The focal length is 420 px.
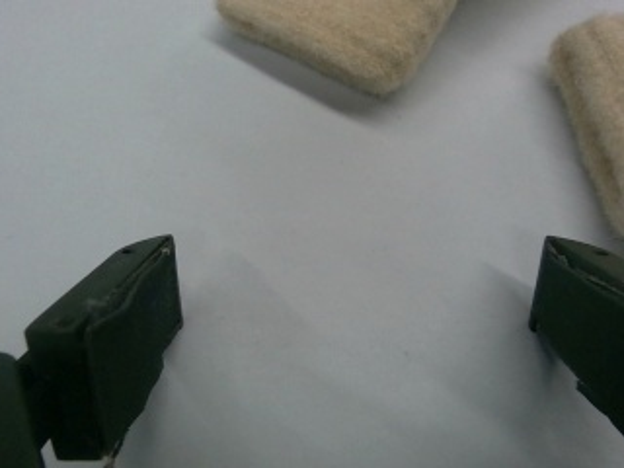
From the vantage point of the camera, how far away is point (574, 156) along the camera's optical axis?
0.12m

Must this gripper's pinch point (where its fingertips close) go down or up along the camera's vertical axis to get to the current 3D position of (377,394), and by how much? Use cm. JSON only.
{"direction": "down", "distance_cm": 2.6}

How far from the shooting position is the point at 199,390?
92mm

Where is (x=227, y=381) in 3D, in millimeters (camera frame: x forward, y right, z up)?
(93, -19, -32)

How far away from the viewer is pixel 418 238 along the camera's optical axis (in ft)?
0.36

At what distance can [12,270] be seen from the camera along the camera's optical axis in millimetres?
106

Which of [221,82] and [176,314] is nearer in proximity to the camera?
[176,314]

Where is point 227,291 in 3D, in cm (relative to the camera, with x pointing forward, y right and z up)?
(10.3, -2.1, -1.4)

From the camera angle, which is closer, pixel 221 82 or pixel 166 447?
pixel 166 447

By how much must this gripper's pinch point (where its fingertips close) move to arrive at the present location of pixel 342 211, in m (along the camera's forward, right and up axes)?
(0.001, -0.003, 0.015)

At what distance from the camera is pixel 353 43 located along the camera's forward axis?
118 mm

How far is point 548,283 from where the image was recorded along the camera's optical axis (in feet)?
0.27

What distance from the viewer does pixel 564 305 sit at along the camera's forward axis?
0.08 meters

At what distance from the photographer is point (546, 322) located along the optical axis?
8.4 centimetres

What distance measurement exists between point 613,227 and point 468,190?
0.04 metres

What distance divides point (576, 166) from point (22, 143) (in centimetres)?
16.2

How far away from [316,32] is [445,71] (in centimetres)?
4.7

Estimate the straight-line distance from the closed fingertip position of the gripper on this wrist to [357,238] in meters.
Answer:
0.008

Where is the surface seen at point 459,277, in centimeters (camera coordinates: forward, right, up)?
(10.5, 3.7, -1.1)

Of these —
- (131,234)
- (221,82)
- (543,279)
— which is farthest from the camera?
(221,82)

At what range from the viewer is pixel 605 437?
87mm

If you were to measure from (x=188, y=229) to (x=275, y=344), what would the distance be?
39 millimetres

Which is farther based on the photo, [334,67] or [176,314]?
[334,67]

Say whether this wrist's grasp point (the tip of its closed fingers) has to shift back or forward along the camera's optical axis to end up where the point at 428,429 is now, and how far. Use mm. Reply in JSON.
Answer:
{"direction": "back", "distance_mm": 24}

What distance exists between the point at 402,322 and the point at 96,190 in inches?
3.50

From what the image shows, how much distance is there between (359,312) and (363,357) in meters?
0.01

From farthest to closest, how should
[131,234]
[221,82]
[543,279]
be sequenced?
1. [221,82]
2. [131,234]
3. [543,279]
